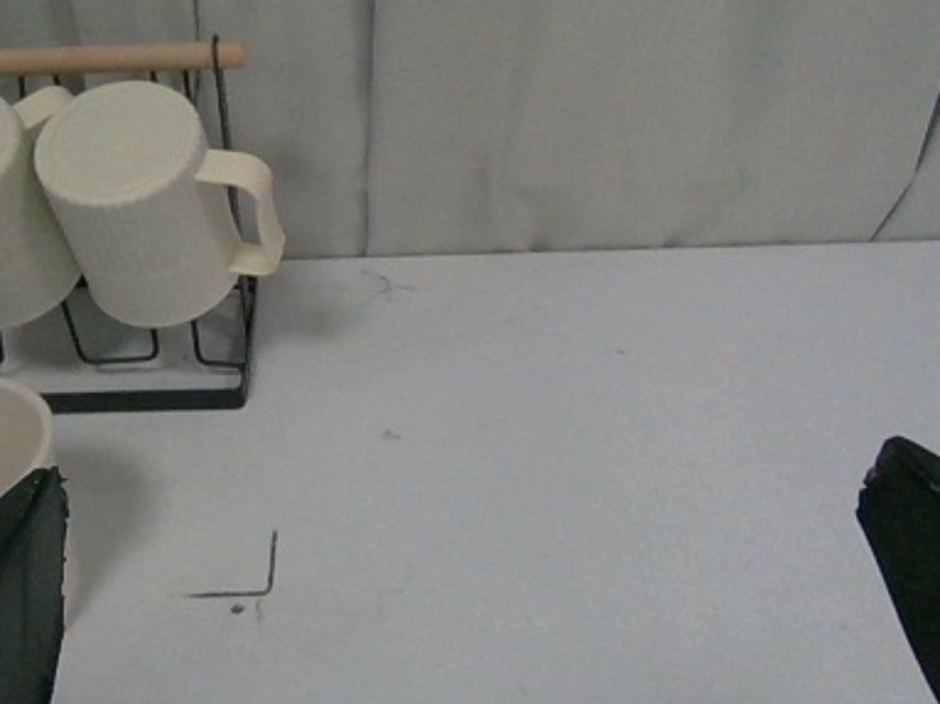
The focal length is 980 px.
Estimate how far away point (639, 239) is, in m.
0.638
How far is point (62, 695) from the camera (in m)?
0.373
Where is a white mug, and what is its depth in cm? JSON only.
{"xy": [131, 170], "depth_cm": 41.8}
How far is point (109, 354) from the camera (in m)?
0.543
